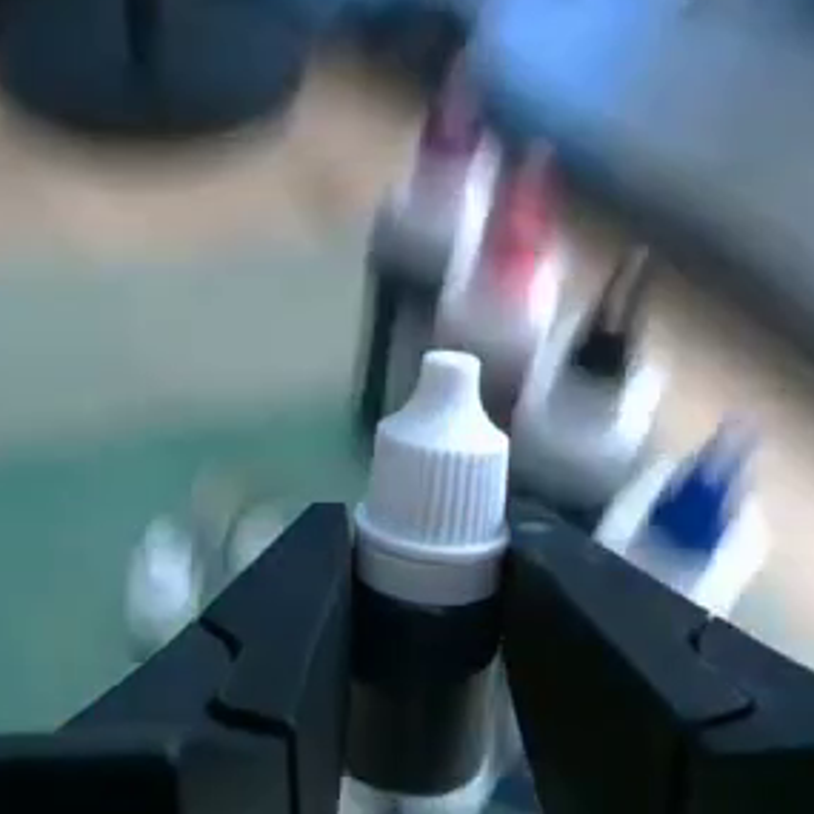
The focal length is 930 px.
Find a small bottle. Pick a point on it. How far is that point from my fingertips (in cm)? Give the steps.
Where the fingertips would meet: pixel (428, 534), depth ≈ 10.9 cm
Small bottle: pixel (432, 506), depth ≈ 9.4 cm
Forward = object depth - fingertip depth = 9.4 - 10.9 = -1.5 cm
Right of the fingertips ≈ -0.1 cm
Down from the fingertips ≈ -0.5 cm
Distance = √(forward² + right² + down²) = √((-1.5)² + (-0.1)² + (-0.5)²) = 1.6 cm
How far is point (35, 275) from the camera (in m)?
0.366
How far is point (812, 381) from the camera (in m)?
0.361
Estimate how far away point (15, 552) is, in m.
0.273
